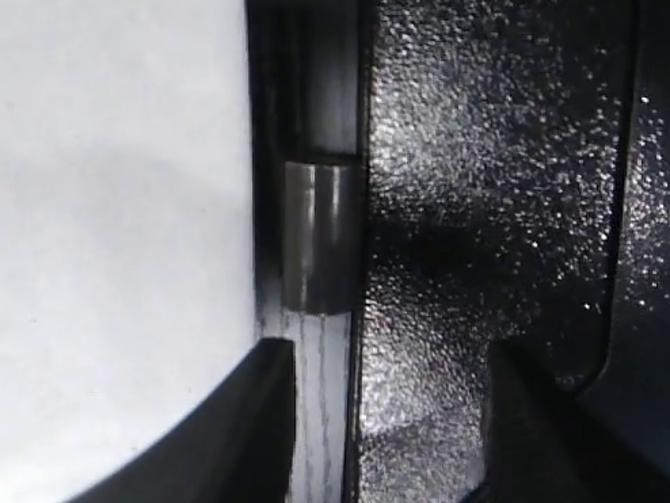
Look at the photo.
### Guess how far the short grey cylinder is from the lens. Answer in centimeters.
14.7

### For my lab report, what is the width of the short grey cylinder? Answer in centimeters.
1.7

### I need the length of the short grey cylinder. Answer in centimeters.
3.3

